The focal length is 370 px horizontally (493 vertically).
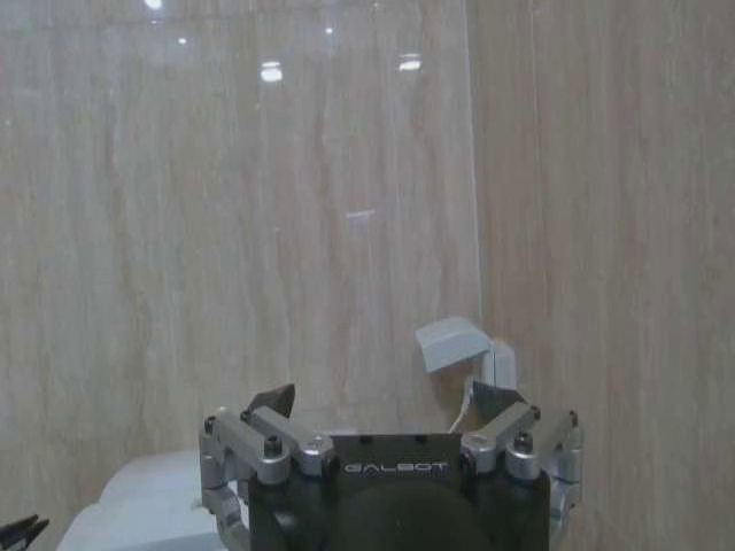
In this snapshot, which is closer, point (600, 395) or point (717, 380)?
point (717, 380)

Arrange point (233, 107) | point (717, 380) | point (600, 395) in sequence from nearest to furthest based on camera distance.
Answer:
1. point (717, 380)
2. point (600, 395)
3. point (233, 107)

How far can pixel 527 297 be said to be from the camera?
0.569 meters

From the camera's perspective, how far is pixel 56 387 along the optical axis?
0.721 metres

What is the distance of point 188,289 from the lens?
28.57 inches

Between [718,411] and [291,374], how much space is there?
0.632 meters

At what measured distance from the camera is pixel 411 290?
74.9 cm

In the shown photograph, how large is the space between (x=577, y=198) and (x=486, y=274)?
29.4cm

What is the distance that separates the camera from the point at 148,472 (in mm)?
602

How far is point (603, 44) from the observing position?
38.0 centimetres

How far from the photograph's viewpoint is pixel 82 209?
711mm

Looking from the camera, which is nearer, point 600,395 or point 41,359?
point 600,395

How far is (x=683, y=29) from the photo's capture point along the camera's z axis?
294 millimetres

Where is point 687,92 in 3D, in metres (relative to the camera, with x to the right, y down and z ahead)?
(0.251, -0.110, 0.294)

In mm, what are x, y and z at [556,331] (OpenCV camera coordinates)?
(248, 54, 496)

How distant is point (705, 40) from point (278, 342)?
2.208 feet

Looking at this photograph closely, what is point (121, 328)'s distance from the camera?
72.3 cm

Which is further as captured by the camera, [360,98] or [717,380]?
[360,98]

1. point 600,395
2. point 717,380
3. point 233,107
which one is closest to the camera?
point 717,380

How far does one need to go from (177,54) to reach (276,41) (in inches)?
7.43

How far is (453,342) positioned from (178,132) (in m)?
0.590

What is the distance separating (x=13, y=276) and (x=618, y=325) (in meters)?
0.997

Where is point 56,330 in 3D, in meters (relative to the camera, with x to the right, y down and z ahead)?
(-0.608, 0.077, 0.717)
